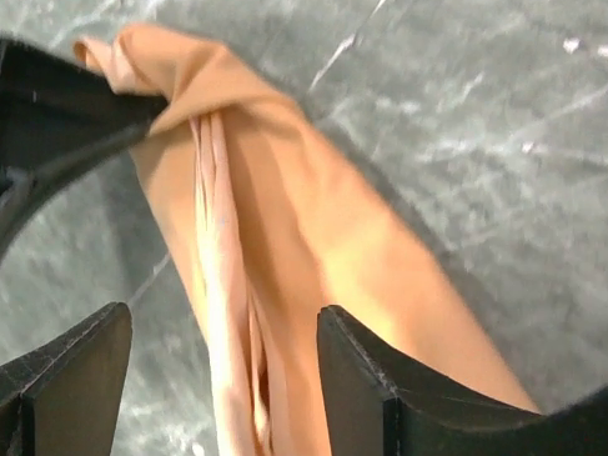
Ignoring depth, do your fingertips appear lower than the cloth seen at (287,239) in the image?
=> yes
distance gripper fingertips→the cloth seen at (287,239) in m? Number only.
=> 0.086
